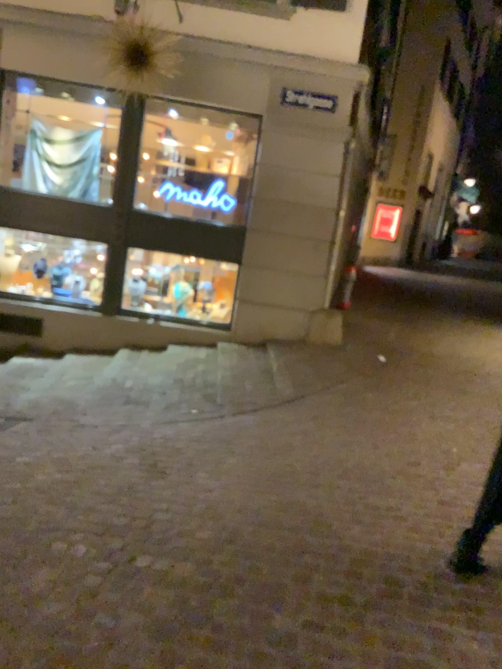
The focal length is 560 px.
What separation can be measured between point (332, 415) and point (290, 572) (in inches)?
99.5

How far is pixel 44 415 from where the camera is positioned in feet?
15.8

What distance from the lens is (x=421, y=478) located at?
11.6ft

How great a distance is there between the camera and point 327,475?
3.57 m

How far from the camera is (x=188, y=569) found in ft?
7.95

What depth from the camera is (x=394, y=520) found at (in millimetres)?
2973

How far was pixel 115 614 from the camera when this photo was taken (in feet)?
6.91

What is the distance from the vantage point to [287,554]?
2586 millimetres

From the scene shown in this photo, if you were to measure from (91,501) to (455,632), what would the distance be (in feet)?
6.25

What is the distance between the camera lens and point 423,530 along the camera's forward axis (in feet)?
9.39

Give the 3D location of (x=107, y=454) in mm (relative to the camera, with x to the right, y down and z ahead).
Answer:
(-979, 874, 3852)

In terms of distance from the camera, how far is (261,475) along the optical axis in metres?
3.55

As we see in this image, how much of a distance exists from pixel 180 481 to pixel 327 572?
1242mm

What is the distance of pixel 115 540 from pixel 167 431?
1799mm

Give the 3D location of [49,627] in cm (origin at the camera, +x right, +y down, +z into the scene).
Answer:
(-72, 108, 202)

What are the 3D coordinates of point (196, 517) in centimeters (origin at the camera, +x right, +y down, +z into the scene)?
(-28, 99, 292)

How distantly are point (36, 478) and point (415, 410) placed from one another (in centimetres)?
320
